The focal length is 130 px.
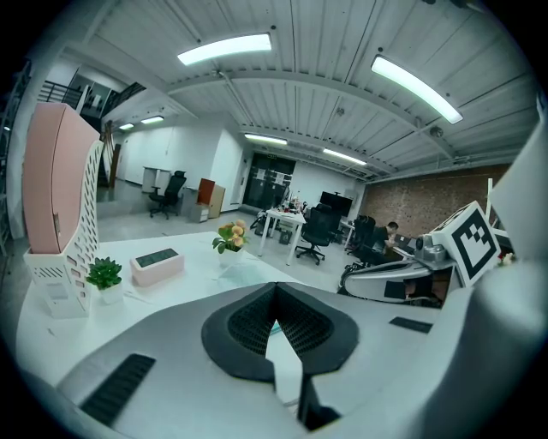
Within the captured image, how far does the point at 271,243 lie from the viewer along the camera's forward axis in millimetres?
2796

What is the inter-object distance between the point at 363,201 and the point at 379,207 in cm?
107.7

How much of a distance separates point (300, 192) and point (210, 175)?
10.363 feet

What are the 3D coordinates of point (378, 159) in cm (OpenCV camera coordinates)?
(303.8, -173.7, 297.1)

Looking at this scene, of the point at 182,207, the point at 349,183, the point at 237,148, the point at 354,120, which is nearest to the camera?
the point at 354,120

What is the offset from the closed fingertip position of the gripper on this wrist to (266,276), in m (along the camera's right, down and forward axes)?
(-0.034, 0.133, 0.291)

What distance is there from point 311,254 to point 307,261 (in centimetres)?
30.3

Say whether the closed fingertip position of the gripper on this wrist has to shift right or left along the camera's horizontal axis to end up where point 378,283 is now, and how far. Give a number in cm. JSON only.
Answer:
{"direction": "right", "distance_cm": 10.6}

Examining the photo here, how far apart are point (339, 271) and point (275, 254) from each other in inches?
51.04

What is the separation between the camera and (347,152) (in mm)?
3129

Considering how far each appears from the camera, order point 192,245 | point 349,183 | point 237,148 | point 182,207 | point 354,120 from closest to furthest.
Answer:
point 192,245 < point 354,120 < point 182,207 < point 237,148 < point 349,183

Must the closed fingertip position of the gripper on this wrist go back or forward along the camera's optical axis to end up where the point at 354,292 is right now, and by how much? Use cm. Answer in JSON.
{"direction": "forward", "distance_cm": 2.3}

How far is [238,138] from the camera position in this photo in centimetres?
365.7

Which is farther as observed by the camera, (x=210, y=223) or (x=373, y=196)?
(x=373, y=196)

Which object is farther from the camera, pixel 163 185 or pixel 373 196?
pixel 373 196

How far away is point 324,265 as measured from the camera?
7.840 ft

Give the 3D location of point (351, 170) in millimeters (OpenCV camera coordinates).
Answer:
(2884, -1850, 4269)

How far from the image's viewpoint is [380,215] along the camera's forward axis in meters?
3.262

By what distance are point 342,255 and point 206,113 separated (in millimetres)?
5422

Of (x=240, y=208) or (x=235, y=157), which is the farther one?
(x=240, y=208)

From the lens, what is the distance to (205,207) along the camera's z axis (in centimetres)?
279.0

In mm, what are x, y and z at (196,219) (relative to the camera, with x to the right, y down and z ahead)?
(-1793, 12, 2711)

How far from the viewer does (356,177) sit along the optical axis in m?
4.336

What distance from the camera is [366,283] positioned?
12.2cm

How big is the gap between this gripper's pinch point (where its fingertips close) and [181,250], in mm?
439

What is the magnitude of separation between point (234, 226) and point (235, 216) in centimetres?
404.2

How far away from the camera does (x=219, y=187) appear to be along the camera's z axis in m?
3.275
